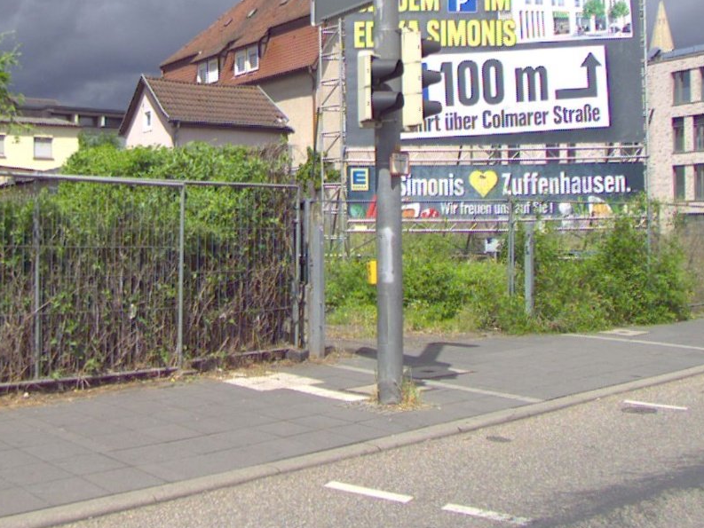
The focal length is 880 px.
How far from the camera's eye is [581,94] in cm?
1857

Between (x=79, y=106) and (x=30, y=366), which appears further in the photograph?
(x=79, y=106)

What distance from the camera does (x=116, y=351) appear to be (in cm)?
835

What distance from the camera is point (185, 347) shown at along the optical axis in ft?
29.4

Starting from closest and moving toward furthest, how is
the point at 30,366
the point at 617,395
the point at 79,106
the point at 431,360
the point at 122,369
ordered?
the point at 30,366 → the point at 122,369 → the point at 617,395 → the point at 431,360 → the point at 79,106

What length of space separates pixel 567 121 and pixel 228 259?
10.8 m

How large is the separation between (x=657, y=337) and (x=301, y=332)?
5.48 meters

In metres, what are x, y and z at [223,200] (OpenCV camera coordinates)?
(-1.42, -0.67, 9.63)

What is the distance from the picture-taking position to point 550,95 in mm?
18374

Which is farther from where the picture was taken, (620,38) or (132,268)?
(620,38)

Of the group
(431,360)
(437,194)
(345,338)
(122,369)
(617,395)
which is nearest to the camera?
(122,369)

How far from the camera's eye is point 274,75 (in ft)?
127

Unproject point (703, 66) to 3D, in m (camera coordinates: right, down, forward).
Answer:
(23.98, -13.49, 68.14)

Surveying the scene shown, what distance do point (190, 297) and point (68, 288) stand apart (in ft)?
4.96

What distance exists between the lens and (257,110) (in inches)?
1196

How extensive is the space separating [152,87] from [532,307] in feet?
59.1

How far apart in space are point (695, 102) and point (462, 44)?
55.6 meters

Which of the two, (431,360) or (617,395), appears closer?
(617,395)

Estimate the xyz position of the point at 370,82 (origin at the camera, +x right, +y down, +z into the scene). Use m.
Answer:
(0.13, -1.46, 7.54)

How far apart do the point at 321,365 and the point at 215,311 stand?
4.31 feet

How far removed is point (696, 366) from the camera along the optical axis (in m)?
11.0

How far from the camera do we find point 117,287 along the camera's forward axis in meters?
8.34

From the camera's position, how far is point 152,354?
8581 millimetres
